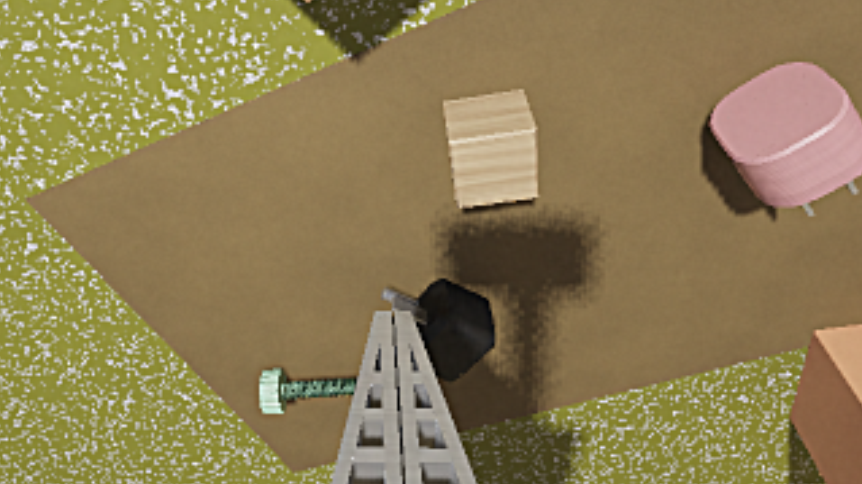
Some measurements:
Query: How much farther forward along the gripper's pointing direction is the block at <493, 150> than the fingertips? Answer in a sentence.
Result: The approach-axis offset between the TCP and the block at <493, 150> is 0.054 metres.
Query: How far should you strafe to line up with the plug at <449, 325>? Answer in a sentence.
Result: The side offset from the fingertips to the plug at <449, 325> works out to 0.025 metres to the right.
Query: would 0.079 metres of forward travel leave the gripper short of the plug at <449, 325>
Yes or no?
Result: no
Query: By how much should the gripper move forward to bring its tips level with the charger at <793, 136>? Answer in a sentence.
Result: Ignoring sideways offset, the charger at <793, 136> is ahead of the fingertips along the approach axis by 0.045 metres.
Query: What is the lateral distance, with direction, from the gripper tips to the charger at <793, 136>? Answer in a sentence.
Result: With respect to the gripper tips, the lateral displacement of the charger at <793, 136> is 0.111 metres to the right.
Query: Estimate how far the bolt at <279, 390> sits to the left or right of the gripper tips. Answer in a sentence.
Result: Measured sideways from the fingers, the position of the bolt at <279, 390> is 0.043 metres to the left.
